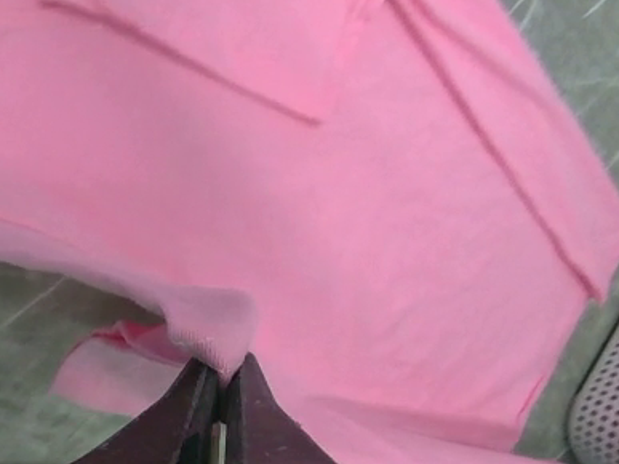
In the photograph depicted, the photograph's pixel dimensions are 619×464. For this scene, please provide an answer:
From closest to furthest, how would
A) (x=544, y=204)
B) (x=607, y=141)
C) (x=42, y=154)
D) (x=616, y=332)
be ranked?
1. (x=42, y=154)
2. (x=544, y=204)
3. (x=607, y=141)
4. (x=616, y=332)

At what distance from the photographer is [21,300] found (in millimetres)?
303

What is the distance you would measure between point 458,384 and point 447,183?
0.586ft

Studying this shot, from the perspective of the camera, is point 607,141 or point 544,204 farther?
point 607,141

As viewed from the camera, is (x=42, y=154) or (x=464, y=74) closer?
(x=42, y=154)

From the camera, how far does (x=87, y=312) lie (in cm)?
32.5

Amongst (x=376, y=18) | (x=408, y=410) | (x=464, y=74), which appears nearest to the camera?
(x=376, y=18)

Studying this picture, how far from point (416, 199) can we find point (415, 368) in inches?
5.35

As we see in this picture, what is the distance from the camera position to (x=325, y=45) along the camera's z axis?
0.385m

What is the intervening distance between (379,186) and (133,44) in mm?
193

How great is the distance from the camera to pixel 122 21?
0.310 meters

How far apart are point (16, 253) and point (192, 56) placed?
0.137 meters

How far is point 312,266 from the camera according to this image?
1.355ft

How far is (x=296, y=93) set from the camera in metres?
0.378

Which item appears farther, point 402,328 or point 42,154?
point 402,328

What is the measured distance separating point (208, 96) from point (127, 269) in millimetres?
104

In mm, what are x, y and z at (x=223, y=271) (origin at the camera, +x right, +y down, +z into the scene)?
(-52, 24, 372)

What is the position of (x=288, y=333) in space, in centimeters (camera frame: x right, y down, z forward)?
(-1.4, 6.7, 40.9)

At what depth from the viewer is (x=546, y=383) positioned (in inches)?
25.05

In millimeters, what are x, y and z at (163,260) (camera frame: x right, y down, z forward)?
(-82, 16, 347)

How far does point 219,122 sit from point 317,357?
0.175 m

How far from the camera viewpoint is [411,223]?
467 millimetres

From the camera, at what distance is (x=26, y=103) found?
0.941 feet
